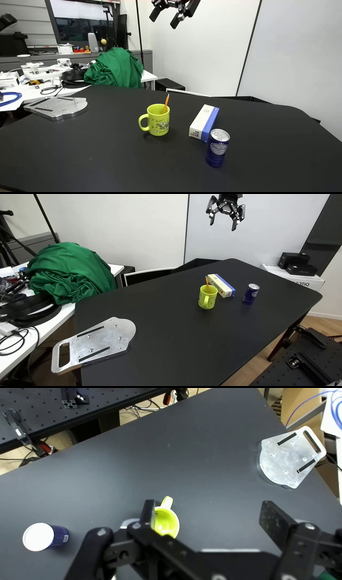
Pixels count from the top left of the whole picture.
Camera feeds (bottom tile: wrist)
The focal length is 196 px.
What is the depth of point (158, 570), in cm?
9.9
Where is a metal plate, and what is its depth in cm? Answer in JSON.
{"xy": [288, 457], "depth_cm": 66.1}
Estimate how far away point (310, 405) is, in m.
1.194
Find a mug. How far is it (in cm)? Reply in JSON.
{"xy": [171, 522], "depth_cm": 49.3}
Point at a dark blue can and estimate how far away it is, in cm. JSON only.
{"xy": [45, 536], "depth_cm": 37.6}
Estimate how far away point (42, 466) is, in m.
0.506
